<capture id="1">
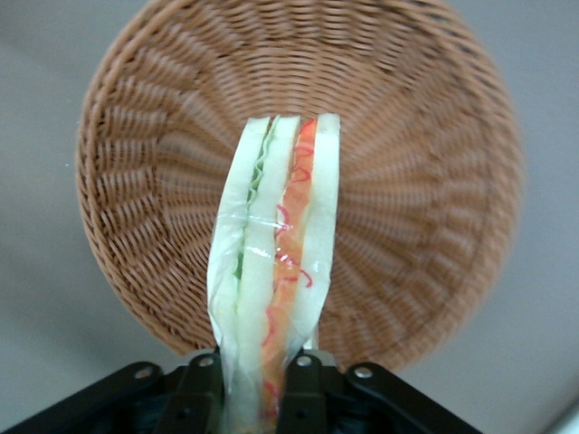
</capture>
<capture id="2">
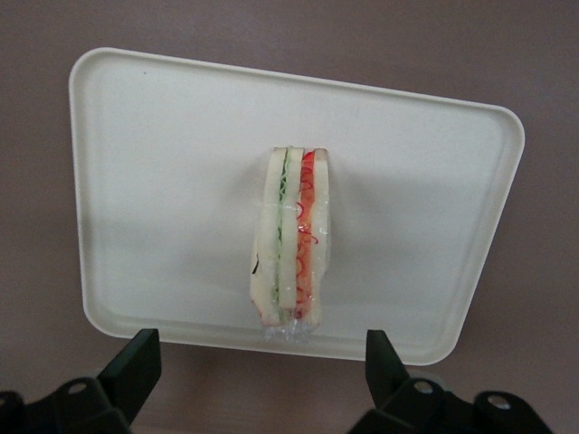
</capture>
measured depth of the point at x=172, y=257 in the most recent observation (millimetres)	335
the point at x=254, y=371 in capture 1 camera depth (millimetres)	116
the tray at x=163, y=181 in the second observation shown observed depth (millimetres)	311
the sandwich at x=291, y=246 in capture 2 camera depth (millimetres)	245
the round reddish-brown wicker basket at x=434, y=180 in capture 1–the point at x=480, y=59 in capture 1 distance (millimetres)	86
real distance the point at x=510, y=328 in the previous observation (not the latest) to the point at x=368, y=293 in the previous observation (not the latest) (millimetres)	128
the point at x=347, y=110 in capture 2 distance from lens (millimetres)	295
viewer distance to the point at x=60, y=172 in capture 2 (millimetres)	307
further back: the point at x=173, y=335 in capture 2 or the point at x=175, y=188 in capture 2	point at x=173, y=335 in capture 2
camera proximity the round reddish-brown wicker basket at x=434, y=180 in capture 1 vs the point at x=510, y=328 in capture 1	round reddish-brown wicker basket at x=434, y=180 in capture 1
